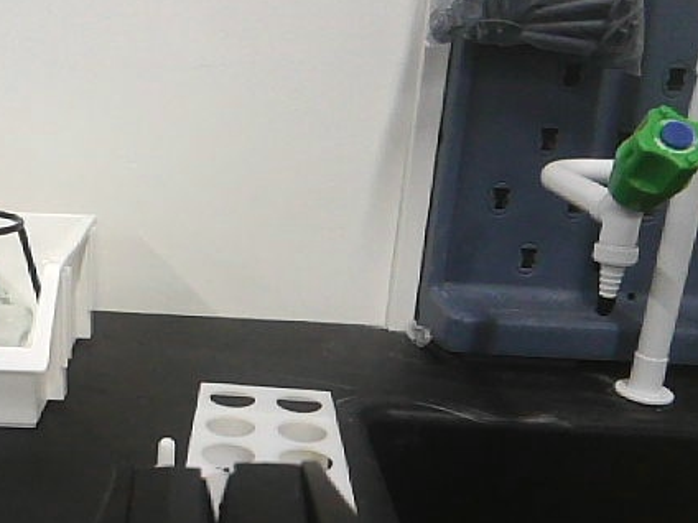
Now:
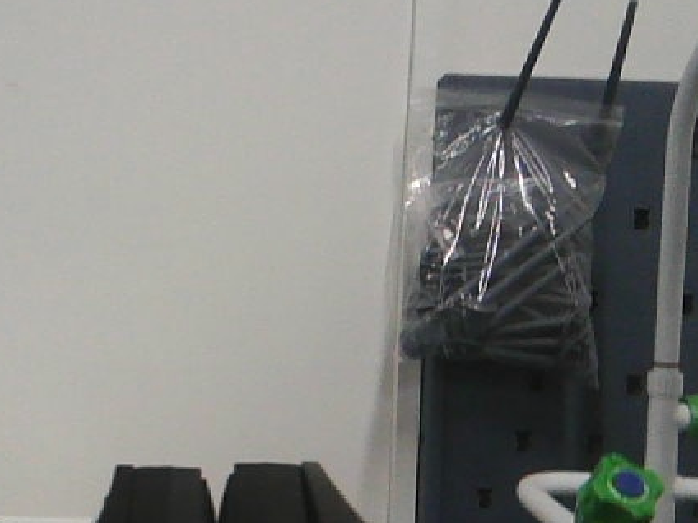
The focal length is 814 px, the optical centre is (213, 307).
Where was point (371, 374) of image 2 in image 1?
[393, 66]
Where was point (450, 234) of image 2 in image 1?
out of view
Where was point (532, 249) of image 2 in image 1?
out of view
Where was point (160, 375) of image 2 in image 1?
[164, 66]
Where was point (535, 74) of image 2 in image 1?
out of view
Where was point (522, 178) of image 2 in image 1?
out of view
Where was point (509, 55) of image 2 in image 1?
out of view
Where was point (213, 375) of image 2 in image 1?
[221, 67]
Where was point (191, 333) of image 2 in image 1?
[198, 17]
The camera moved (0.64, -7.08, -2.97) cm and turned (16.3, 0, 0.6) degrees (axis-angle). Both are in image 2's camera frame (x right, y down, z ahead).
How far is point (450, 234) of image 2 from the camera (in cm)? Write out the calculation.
In image 1: out of view, so can't triangulate
Depth: about 75.1 cm
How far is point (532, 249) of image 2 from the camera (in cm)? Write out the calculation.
In image 1: out of view, so can't triangulate
Depth: about 73.5 cm
